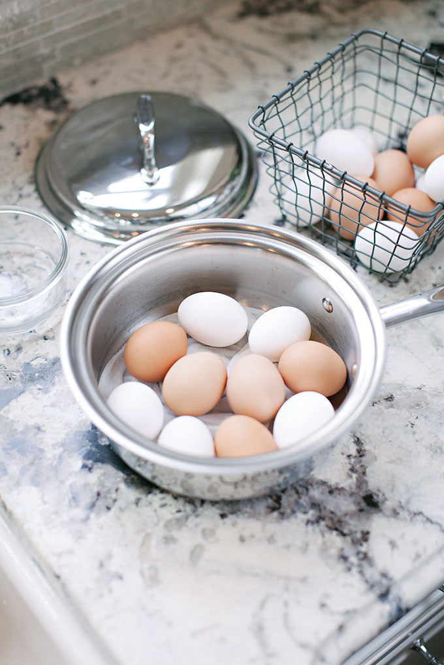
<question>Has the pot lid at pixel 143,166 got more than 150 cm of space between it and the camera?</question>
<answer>No</answer>
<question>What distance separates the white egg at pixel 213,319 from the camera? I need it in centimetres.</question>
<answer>77 cm</answer>
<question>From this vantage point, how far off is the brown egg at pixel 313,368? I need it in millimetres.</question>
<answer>728 mm</answer>
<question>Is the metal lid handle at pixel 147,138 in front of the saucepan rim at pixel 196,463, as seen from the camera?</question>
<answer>No</answer>
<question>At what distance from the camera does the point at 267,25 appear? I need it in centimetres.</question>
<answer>114 cm</answer>
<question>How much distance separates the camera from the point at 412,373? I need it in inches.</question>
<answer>31 in</answer>
